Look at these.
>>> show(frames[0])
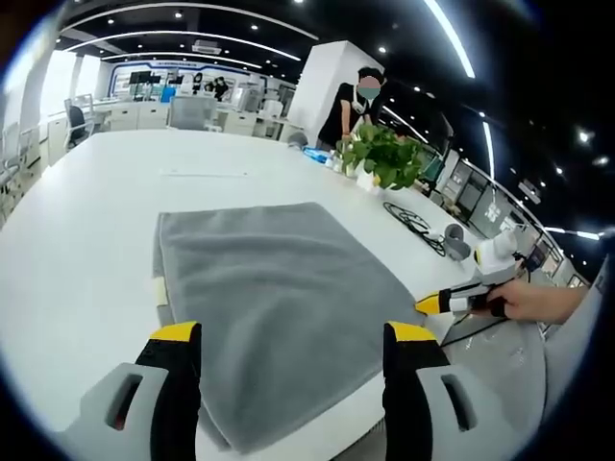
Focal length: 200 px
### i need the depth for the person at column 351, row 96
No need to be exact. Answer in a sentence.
The camera is separated from the person at column 351, row 96 by 1.51 meters.

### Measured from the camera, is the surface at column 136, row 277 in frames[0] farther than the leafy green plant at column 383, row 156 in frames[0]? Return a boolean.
false

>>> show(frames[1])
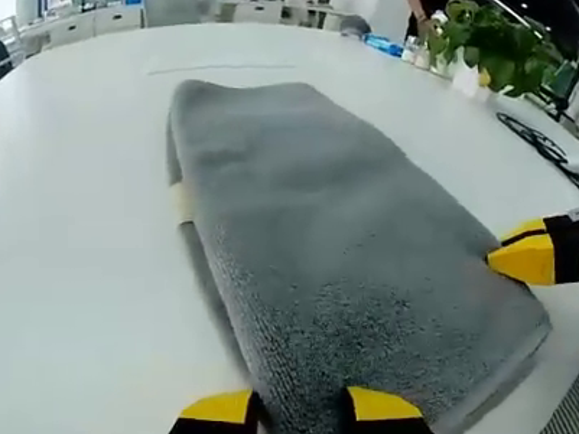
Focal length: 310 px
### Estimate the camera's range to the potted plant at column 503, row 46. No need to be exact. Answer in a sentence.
By my estimate, the potted plant at column 503, row 46 is 0.53 meters from the camera.

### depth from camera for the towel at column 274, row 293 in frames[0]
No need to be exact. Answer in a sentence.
Along the camera's viewing axis, the towel at column 274, row 293 in frames[0] is 0.25 meters out.

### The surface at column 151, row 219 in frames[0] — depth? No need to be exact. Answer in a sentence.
The range from the camera to the surface at column 151, row 219 in frames[0] is 0.27 meters.

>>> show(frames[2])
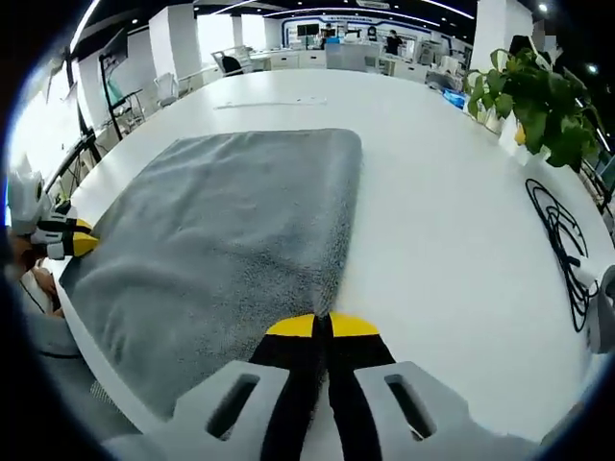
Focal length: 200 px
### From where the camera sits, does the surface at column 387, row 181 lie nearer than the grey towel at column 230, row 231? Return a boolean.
false

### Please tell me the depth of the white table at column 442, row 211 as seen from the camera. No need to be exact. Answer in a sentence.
In camera coordinates, the white table at column 442, row 211 has a depth of 0.19 meters.

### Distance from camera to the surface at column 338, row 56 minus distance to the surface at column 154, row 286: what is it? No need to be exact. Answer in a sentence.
With the surface at column 154, row 286 set to zero depth, the surface at column 338, row 56 sits at 1.61 meters.

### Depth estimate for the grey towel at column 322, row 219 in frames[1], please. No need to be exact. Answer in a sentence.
The camera is separated from the grey towel at column 322, row 219 in frames[1] by 0.18 meters.

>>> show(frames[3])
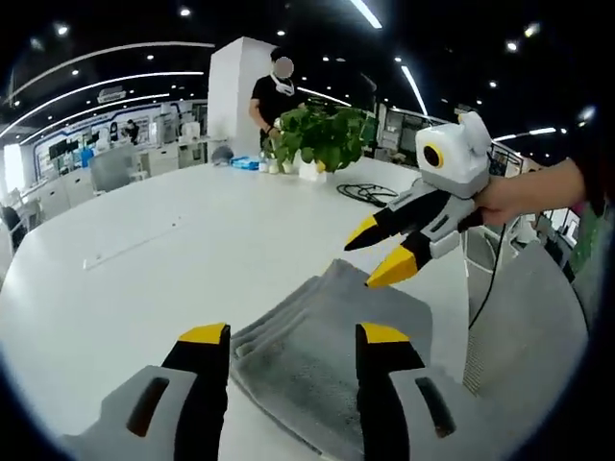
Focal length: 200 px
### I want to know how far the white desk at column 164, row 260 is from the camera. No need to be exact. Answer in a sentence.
Along the camera's viewing axis, the white desk at column 164, row 260 is 0.30 meters out.

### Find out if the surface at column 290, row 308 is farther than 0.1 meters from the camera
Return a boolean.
true

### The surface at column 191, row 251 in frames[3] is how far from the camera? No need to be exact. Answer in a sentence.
The surface at column 191, row 251 in frames[3] has a depth from the camera of 0.33 meters.

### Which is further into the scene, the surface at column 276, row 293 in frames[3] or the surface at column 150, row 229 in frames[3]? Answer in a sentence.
Between the surface at column 150, row 229 in frames[3] and the surface at column 276, row 293 in frames[3], the one that lies farther from the camera is the surface at column 150, row 229 in frames[3].

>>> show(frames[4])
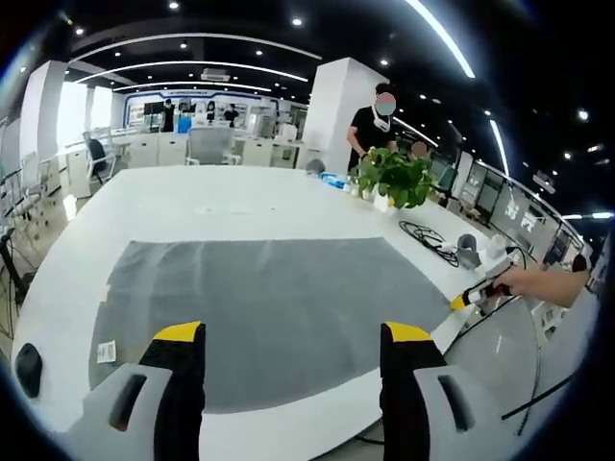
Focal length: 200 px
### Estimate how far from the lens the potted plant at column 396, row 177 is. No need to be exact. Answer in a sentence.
The depth of the potted plant at column 396, row 177 is 0.79 meters.

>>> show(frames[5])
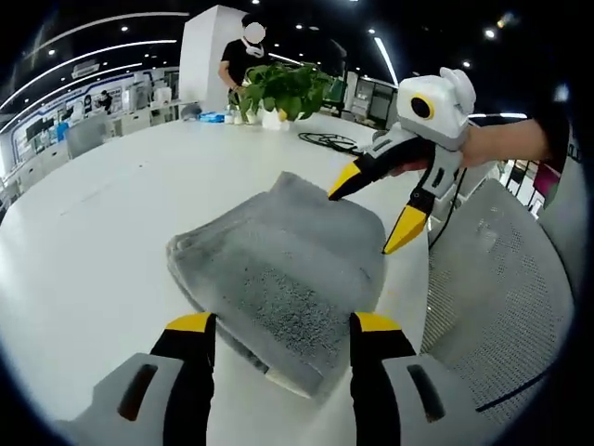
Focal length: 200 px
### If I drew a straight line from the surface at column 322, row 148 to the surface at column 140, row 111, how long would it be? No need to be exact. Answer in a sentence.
In the real scene, the surface at column 322, row 148 and the surface at column 140, row 111 are separated by 2.75 meters, point to point.

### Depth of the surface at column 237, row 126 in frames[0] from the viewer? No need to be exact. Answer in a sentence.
The distance between the camera and the surface at column 237, row 126 in frames[0] comes out to 2.53 meters.

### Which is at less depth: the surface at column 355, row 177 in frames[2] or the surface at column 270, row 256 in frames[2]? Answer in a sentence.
In the comparison between the surface at column 355, row 177 in frames[2] and the surface at column 270, row 256 in frames[2], the closer to the camera is the surface at column 270, row 256 in frames[2].

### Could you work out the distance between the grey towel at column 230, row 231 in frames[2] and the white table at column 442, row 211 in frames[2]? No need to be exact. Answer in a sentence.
The 3D distance between the grey towel at column 230, row 231 in frames[2] and the white table at column 442, row 211 in frames[2] comes to 0.21 meters.

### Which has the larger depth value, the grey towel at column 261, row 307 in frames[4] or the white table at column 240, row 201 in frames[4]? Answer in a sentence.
Checking the grey towel at column 261, row 307 in frames[4] against the white table at column 240, row 201 in frames[4], the farther from the camera turns out to be the white table.

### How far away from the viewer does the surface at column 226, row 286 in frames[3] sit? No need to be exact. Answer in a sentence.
The surface at column 226, row 286 in frames[3] is at a depth of 0.27 meters.

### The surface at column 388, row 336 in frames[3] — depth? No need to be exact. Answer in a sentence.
The distance between the lens and the surface at column 388, row 336 in frames[3] is 0.09 meters.

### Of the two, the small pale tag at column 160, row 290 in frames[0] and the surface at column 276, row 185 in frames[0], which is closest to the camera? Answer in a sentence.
In the comparison between the small pale tag at column 160, row 290 in frames[0] and the surface at column 276, row 185 in frames[0], the closer to the camera is the small pale tag at column 160, row 290 in frames[0].

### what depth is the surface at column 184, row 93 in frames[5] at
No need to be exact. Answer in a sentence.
The distance from the camera to the surface at column 184, row 93 in frames[5] is 2.89 meters.

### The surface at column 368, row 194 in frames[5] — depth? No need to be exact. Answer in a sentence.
The camera is separated from the surface at column 368, row 194 in frames[5] by 0.38 meters.

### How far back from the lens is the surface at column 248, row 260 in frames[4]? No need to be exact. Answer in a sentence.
The surface at column 248, row 260 in frames[4] sits 0.40 meters from the camera.

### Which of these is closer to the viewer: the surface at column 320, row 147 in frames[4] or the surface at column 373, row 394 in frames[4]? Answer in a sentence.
Comparing the surface at column 320, row 147 in frames[4] and the surface at column 373, row 394 in frames[4], the smaller distance from the camera belongs to the surface at column 373, row 394 in frames[4].

